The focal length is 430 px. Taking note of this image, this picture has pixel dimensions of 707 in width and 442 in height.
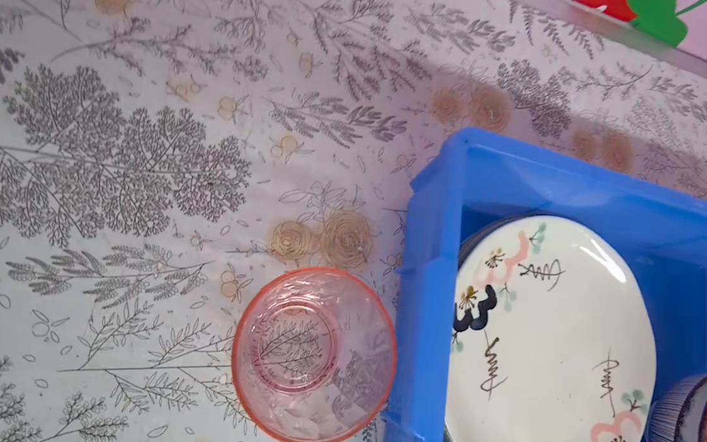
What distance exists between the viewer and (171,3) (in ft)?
1.068

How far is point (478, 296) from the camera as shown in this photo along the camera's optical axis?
11.97 inches

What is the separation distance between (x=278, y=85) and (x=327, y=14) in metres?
0.072

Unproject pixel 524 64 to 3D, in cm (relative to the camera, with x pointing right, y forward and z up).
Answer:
(16.1, 40.2, 13.5)

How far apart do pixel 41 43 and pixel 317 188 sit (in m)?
0.189

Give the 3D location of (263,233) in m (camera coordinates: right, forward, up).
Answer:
(-0.062, 0.310, -0.010)

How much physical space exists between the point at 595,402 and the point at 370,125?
275 mm

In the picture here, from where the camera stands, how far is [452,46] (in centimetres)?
38.4

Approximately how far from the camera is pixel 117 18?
1.031 ft

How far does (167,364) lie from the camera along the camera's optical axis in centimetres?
27.9

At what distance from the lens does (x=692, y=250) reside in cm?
37.2

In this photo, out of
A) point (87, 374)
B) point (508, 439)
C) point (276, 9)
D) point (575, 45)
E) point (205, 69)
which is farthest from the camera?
point (575, 45)

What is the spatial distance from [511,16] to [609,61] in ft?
0.390

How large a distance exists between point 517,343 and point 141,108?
306 mm

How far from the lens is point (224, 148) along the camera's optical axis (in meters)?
0.315

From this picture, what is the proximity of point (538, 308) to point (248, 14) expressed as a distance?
30.1 centimetres

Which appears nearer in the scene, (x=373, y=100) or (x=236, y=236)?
(x=236, y=236)

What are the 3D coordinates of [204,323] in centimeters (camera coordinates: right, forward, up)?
(-9.7, 28.9, -6.5)

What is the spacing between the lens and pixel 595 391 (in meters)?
0.318

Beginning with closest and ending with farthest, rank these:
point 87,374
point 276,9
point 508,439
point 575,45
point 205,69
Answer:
point 87,374
point 508,439
point 205,69
point 276,9
point 575,45

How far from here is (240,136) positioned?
0.320 metres

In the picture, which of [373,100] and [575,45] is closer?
[373,100]
